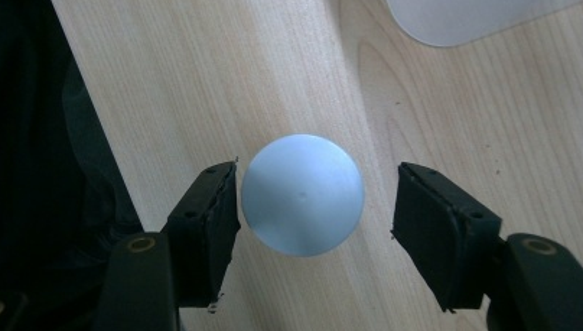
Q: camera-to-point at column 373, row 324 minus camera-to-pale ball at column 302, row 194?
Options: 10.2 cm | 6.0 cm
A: 6.0 cm
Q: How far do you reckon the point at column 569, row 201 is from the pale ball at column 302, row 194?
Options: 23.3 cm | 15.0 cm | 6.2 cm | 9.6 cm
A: 15.0 cm
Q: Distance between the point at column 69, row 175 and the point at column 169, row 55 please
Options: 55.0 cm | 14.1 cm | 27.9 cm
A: 14.1 cm
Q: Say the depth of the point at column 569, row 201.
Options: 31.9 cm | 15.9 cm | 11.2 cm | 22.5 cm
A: 15.9 cm
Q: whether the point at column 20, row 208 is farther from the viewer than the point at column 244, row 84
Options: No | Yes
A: Yes
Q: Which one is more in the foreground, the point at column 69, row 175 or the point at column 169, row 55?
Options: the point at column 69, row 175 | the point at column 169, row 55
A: the point at column 169, row 55
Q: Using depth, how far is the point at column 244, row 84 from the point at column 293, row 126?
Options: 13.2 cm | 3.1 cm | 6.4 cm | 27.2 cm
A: 3.1 cm
